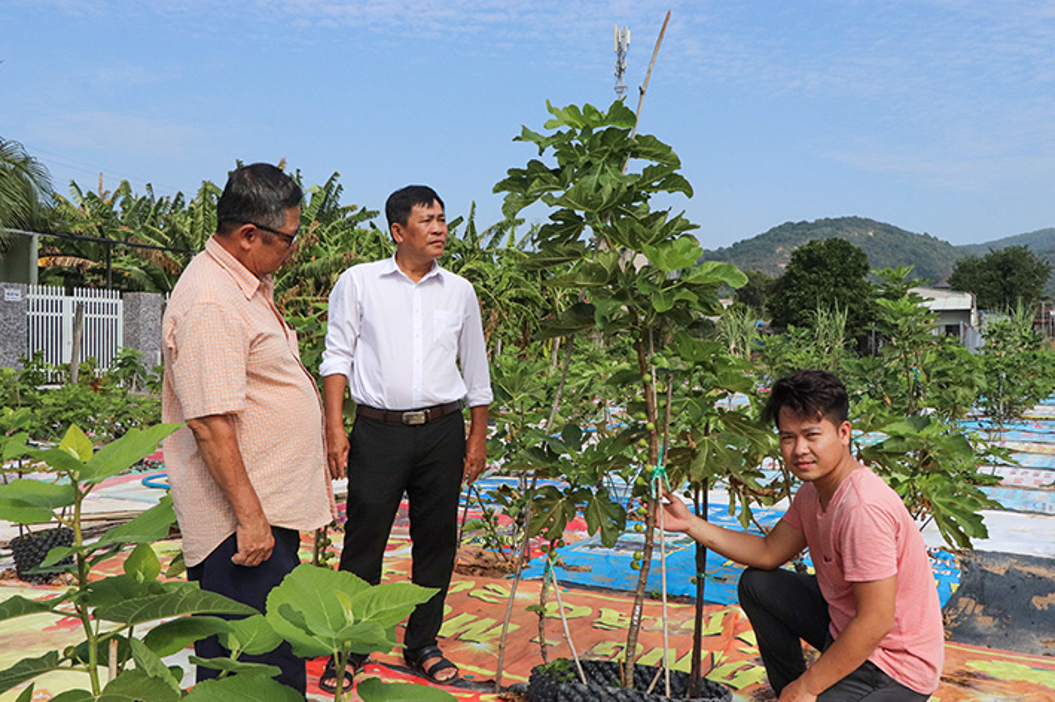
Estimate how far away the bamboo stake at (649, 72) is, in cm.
257.2
